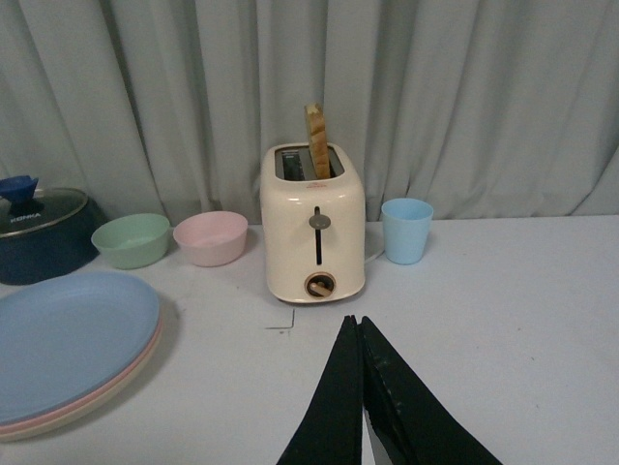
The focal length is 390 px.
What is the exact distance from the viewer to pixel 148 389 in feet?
1.317

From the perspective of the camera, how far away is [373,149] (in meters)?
0.625

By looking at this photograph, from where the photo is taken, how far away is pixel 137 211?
2.255 ft

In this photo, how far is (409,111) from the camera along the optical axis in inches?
22.88

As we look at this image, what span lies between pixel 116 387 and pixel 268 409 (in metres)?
0.155

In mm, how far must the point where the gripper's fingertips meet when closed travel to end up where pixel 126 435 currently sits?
354

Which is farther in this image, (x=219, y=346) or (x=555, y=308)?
(x=555, y=308)

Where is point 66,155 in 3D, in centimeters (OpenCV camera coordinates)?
(-40.3, -13.5, 63.2)

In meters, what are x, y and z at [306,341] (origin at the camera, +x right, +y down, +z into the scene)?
(-0.005, 0.123, 0.454)

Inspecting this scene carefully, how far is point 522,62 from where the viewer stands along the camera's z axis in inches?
21.73

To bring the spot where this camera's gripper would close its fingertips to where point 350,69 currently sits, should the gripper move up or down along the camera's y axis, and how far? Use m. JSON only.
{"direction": "up", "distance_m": 0.260}

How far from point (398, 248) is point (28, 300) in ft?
1.690

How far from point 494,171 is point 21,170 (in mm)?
796

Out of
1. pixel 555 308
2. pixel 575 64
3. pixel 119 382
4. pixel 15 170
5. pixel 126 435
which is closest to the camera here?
pixel 126 435

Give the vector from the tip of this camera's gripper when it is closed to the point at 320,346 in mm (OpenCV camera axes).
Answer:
(5, 104, 347)

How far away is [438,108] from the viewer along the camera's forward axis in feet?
1.897

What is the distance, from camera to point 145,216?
667mm

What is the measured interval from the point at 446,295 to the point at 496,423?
0.192 m

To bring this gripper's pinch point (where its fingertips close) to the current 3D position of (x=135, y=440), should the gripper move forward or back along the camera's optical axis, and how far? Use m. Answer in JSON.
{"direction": "forward", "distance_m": 0.253}

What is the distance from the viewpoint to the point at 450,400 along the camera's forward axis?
38.3 cm

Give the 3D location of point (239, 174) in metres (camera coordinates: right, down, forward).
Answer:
(-0.118, -0.104, 0.645)

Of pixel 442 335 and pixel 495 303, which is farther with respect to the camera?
pixel 495 303

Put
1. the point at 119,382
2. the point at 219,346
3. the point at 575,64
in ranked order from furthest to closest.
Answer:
the point at 575,64 → the point at 219,346 → the point at 119,382

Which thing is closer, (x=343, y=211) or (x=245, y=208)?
(x=343, y=211)

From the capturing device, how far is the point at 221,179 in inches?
25.55

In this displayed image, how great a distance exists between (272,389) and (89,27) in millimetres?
530

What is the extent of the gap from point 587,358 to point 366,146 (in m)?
0.404
